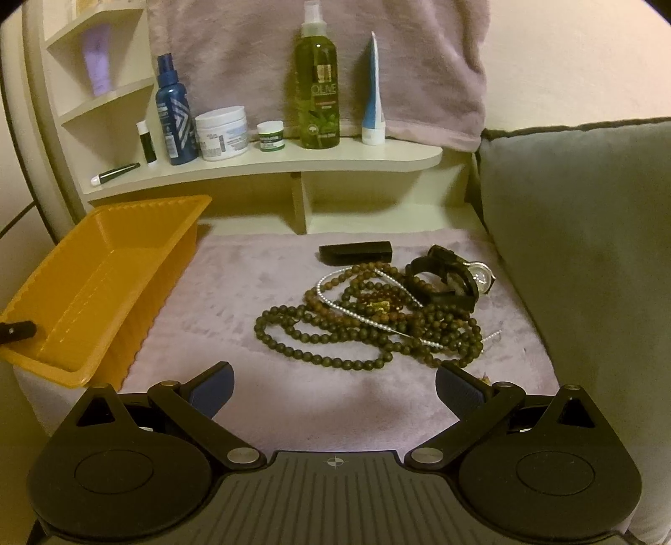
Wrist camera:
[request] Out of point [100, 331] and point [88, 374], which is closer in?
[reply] Point [88, 374]
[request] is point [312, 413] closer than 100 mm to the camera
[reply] No
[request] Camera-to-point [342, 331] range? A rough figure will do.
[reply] 261 mm
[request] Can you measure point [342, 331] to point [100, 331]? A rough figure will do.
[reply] 265 mm
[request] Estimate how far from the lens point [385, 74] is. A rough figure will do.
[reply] 305 mm
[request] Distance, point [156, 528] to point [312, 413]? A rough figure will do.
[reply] 188 mm
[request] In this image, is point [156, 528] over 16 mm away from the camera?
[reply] Yes
